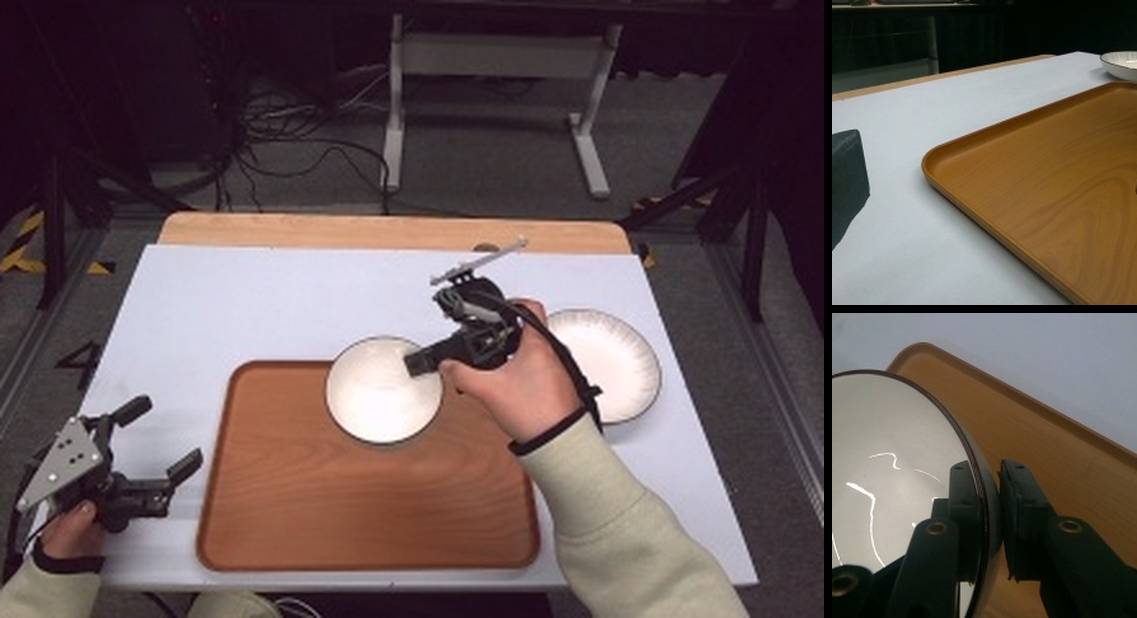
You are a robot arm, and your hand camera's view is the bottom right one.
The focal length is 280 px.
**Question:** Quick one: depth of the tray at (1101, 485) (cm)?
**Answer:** roughly 23.6 cm

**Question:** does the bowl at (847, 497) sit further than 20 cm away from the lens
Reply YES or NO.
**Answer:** NO

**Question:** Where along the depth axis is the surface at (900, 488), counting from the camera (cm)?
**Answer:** roughly 13.2 cm

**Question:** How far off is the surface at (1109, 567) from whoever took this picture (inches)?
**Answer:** roughly 2.2 in

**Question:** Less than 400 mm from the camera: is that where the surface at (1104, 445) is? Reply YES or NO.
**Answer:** YES

